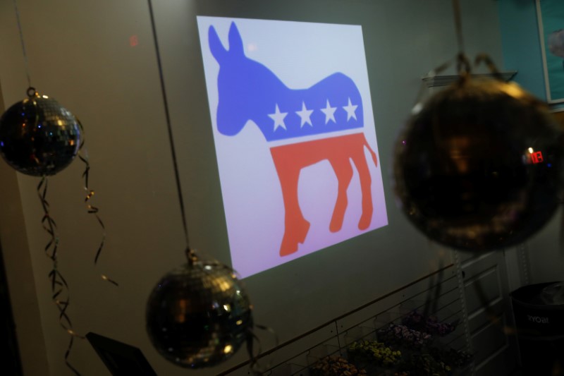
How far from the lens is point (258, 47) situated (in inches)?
111

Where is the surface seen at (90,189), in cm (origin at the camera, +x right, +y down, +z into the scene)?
(-80, 1, 219)

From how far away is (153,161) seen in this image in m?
2.40

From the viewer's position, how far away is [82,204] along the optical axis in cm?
214

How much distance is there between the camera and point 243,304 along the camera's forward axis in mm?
1079

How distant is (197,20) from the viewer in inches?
102

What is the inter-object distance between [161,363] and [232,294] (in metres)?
1.50

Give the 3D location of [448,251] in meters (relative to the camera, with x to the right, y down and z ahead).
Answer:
(1.24, 0.47, 3.90)

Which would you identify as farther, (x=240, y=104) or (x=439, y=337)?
(x=439, y=337)

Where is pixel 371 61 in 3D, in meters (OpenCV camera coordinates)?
(0.59, -0.84, 3.49)

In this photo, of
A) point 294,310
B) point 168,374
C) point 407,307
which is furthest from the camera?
point 407,307

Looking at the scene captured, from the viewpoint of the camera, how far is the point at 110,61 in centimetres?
228

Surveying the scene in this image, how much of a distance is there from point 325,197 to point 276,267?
1.82 ft

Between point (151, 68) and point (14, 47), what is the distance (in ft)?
1.98

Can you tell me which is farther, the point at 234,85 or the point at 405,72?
the point at 405,72

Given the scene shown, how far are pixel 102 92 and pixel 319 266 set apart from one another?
1559mm

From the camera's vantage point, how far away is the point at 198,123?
101 inches

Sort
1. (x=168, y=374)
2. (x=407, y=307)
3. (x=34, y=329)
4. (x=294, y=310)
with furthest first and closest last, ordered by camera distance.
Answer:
1. (x=407, y=307)
2. (x=294, y=310)
3. (x=168, y=374)
4. (x=34, y=329)

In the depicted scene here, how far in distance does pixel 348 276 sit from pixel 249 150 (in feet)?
3.45

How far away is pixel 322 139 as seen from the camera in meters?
3.14

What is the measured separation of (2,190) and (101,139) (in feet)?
1.45

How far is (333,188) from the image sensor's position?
3.19m

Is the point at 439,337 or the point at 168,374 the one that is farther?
the point at 439,337
